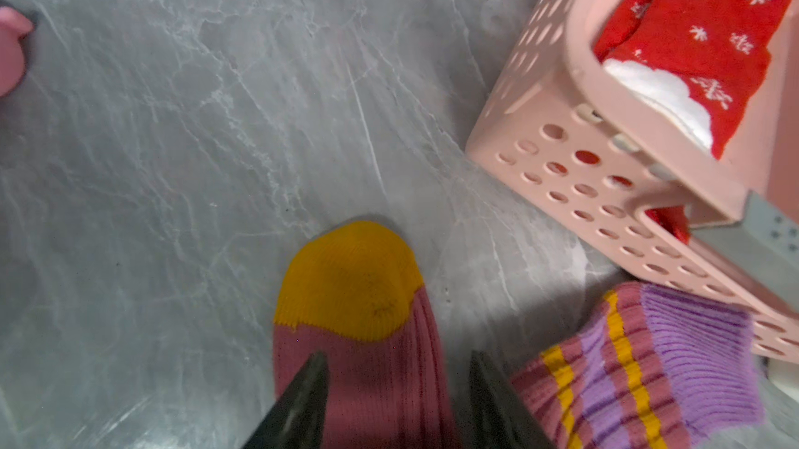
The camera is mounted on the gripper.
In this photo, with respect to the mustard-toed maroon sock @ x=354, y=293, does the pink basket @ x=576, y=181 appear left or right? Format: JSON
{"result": "right"}
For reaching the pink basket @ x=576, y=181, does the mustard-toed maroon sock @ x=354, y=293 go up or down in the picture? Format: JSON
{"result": "up"}
